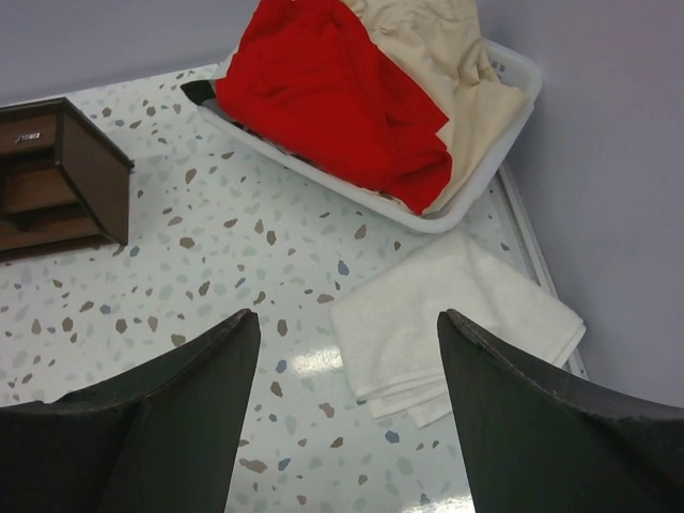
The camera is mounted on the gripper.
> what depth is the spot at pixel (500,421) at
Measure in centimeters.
The spot at pixel (500,421) is at a depth of 8.5 cm.
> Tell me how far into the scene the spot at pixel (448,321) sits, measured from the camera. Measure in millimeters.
In camera coordinates, the spot at pixel (448,321) has a depth of 131 mm.
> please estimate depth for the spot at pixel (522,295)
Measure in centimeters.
The distance between the lens and the spot at pixel (522,295) is 48.2 cm.
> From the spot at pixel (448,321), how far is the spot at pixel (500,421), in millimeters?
The vector from the spot at pixel (448,321) to the spot at pixel (500,421) has a length of 48 mm.
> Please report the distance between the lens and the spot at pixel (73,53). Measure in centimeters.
The spot at pixel (73,53) has a depth from the camera of 61.1 cm.
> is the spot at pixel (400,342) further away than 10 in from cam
yep
